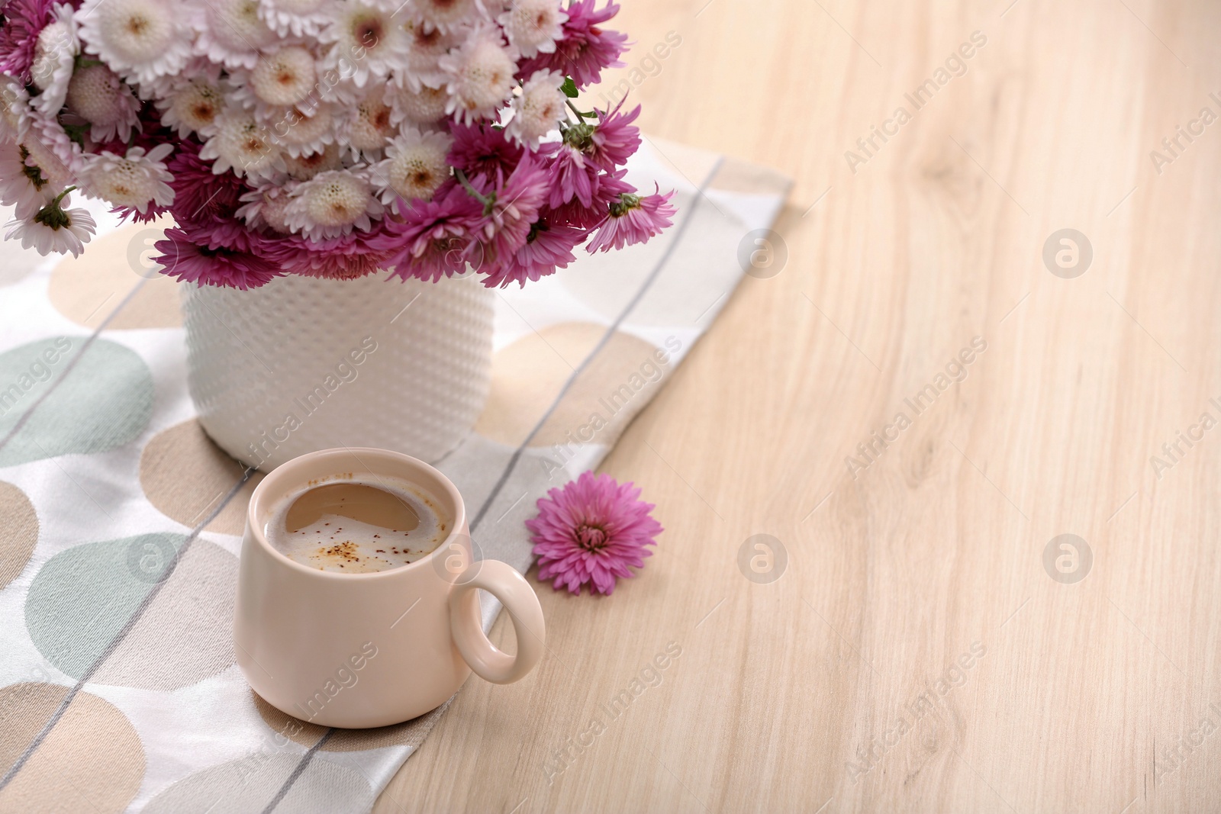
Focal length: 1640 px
[request] Tell me how wide the single pink flower on cloth at [591, 533] is.
[reply] 50 millimetres
[request] Let's figure out how wide the coffee cup at [372, 612] is.
[reply] 100 millimetres
[request] how far is the coffee cup at [372, 612] from the single pink flower on cloth at [591, 533] in real life
[reply] 132 millimetres
[request] real length of the white ceramic vase at [339, 364]?
[reply] 124 millimetres
